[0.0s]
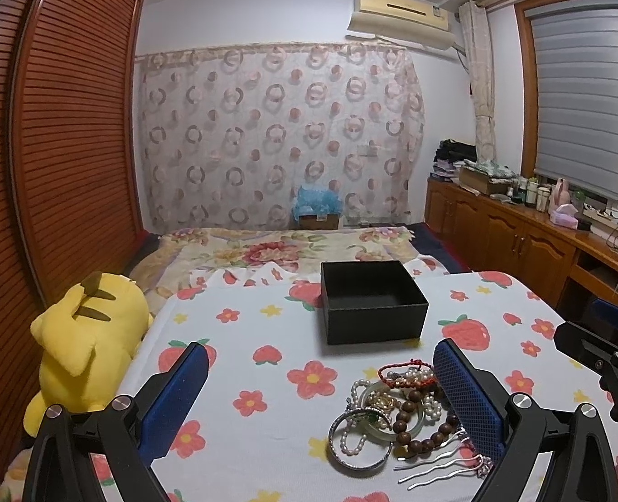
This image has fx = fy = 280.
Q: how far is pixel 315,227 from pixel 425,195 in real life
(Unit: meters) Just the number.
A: 1.08
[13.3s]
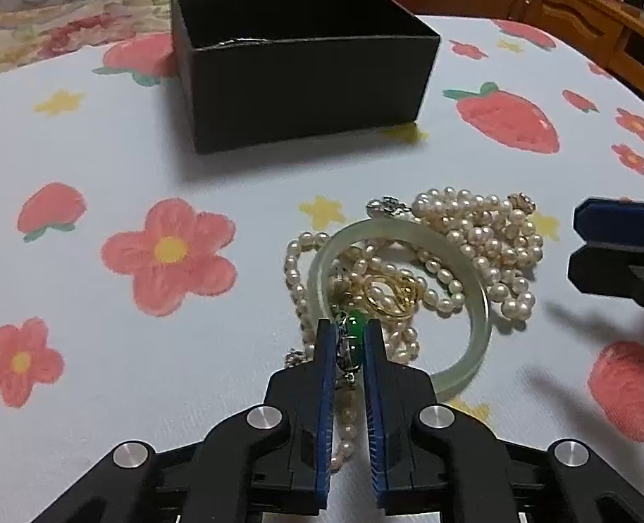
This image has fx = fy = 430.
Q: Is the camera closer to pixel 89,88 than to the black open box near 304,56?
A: no
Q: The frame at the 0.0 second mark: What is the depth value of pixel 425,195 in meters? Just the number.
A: 2.32
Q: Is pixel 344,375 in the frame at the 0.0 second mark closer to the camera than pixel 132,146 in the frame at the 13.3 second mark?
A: no
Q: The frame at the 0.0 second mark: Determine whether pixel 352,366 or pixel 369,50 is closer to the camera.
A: pixel 352,366
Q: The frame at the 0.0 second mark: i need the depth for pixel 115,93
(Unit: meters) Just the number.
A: 0.85
